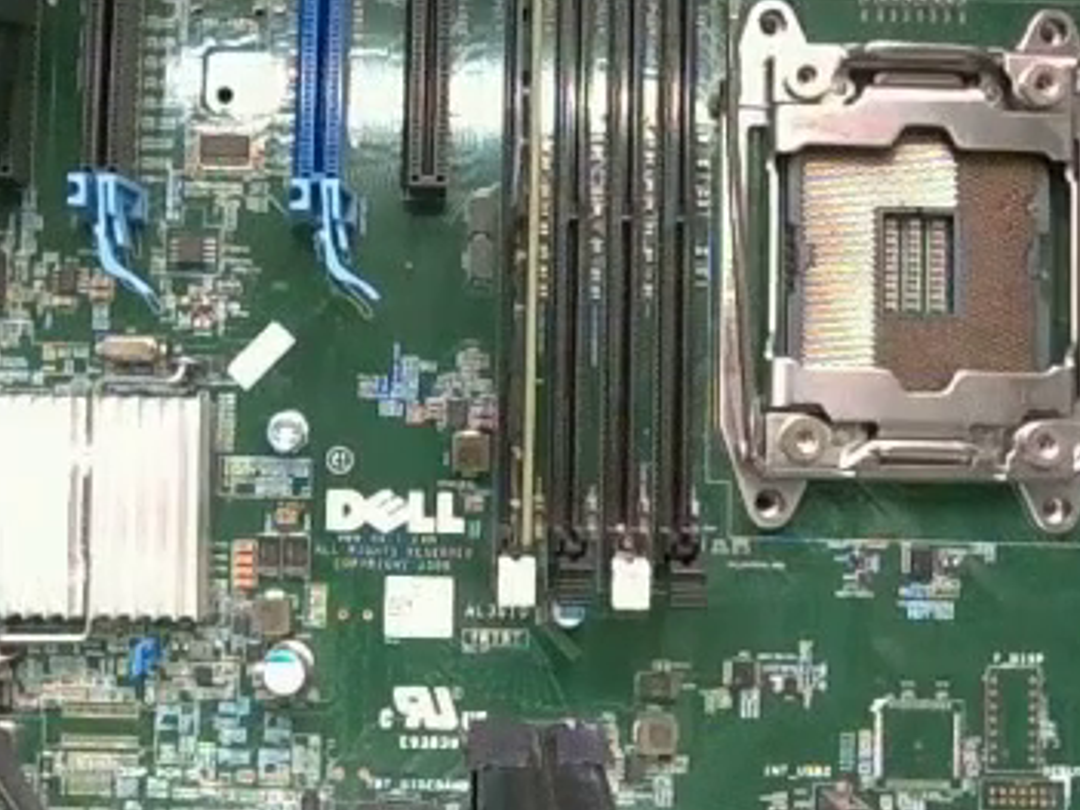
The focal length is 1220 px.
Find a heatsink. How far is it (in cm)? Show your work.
Position in the image: (81, 485)
Endpoints: (86, 395), (86, 632)
Apparent span = 632 - 395 = 237 px
Real span ≈ 4.5 cm
Distance = focal length · real span / apparent span = 1220 · 4.5 / 237 = 23.2 cm
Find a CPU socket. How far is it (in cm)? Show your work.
Position in the image: (915, 210)
Endpoints: (916, 480), (920, 46)
Apparent span = √((920 - 916)² + (480 - 46)²) = 434 px
Real span ≈ 8.4 cm
Distance = focal length · real span / apparent span = 1220 · 8.4 / 434 = 23.6 cm
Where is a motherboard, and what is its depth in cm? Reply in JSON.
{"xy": [589, 263], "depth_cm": 23.4}
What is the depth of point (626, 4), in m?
0.238
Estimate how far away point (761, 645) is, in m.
0.233
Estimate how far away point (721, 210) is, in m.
0.236
